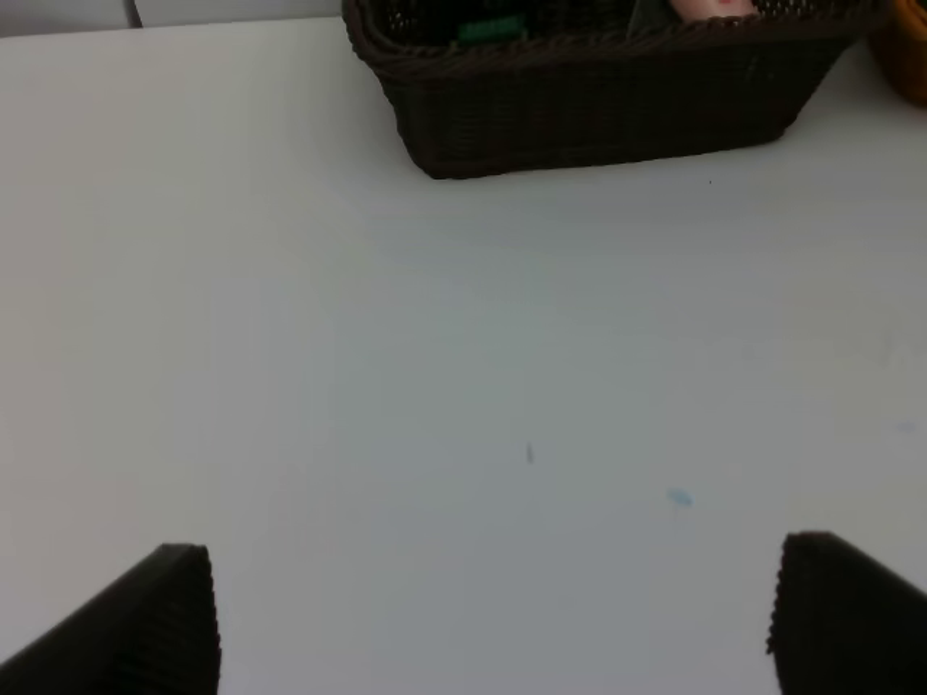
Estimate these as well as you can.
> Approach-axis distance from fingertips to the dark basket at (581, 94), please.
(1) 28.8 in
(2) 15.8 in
(2)
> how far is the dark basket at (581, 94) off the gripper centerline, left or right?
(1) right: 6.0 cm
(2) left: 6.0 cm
(1)
